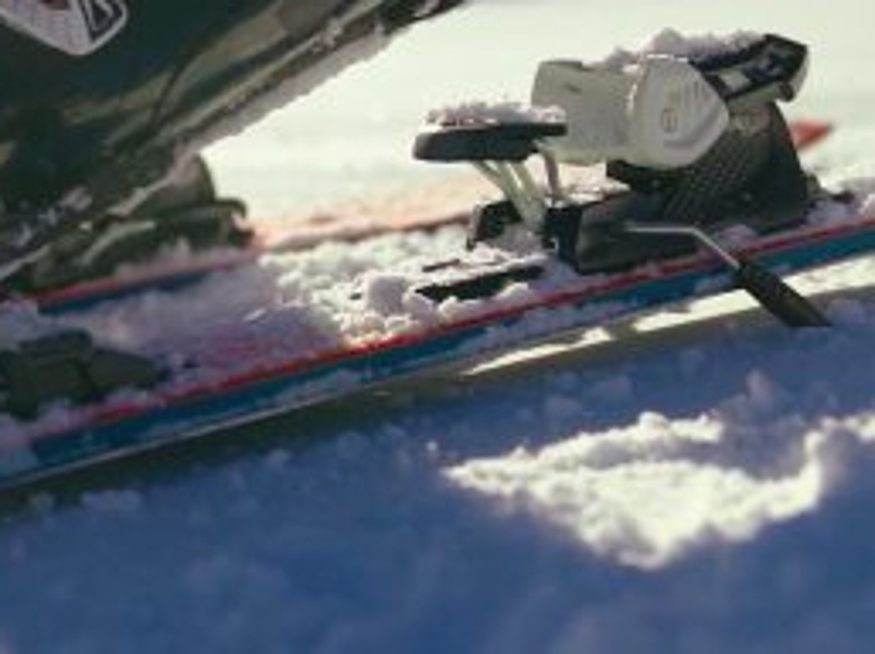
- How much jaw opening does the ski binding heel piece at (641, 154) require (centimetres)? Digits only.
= 8.2
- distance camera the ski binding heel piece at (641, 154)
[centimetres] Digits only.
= 96.5
